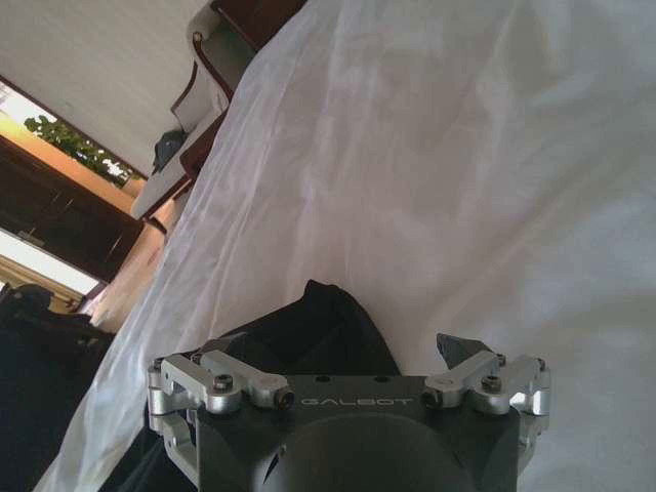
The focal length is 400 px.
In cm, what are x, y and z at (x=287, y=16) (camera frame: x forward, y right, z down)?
(256.4, -22.6, -150.8)

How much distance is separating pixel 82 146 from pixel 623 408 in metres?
5.78

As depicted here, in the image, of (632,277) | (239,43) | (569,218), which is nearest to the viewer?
(632,277)

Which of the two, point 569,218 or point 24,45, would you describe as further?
point 24,45

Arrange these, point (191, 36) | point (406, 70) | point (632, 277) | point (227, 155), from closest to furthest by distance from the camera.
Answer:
point (632, 277) → point (406, 70) → point (227, 155) → point (191, 36)

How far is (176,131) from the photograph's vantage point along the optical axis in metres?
3.69

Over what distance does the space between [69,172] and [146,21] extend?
7.315 feet

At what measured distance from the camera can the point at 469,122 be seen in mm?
313

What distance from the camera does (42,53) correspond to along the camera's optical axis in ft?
11.03

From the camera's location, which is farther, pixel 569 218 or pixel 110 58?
pixel 110 58

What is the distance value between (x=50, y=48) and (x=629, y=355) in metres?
4.32

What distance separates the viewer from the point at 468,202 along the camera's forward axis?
0.27 m

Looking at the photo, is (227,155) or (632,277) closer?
(632,277)

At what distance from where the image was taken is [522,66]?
0.30 metres

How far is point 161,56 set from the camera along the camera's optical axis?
3.28 m

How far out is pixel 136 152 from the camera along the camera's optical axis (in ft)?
13.17

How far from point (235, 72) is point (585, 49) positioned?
283.3 centimetres

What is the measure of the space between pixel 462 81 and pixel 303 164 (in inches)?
8.59

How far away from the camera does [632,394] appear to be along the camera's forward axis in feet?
0.50

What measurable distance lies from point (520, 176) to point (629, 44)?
3.93 inches

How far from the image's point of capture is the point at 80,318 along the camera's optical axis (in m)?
3.52

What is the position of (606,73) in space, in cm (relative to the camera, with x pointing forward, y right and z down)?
(24.2, 17.3, -10.8)

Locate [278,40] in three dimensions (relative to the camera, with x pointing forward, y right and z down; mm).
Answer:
(1203, -134, -635)
